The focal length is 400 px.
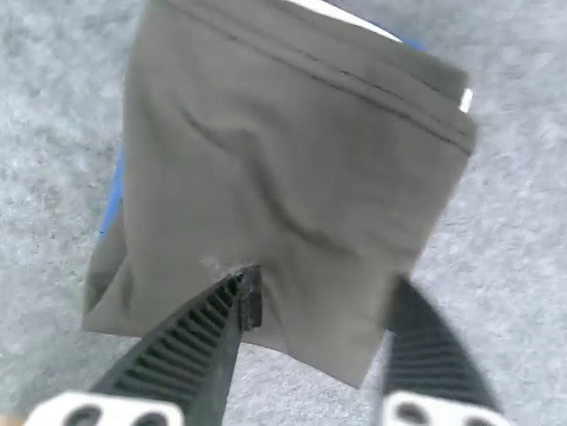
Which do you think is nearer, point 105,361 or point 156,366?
point 156,366

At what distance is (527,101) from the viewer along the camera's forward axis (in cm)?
28.1

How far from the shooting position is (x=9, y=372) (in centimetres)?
24.8

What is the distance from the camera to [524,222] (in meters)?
0.302

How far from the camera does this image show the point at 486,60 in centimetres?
26.9

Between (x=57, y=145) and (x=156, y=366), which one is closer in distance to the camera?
(x=156, y=366)

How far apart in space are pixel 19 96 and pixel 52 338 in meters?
0.145

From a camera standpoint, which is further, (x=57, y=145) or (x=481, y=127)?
(x=481, y=127)

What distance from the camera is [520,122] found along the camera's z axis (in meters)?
0.283

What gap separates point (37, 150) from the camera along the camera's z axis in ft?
0.737

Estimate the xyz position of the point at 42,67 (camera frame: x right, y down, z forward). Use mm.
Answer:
(-135, -79, 217)

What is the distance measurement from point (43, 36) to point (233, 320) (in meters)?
0.199

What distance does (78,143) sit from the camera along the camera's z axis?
0.748 feet

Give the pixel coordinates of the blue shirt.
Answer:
(111,202)

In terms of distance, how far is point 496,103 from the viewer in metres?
0.276

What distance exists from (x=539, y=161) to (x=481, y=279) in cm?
9.6

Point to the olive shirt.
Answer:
(283,160)

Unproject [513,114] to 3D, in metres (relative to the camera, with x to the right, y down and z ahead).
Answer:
(0.155, -0.070, 0.281)

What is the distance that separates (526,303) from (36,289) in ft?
1.145
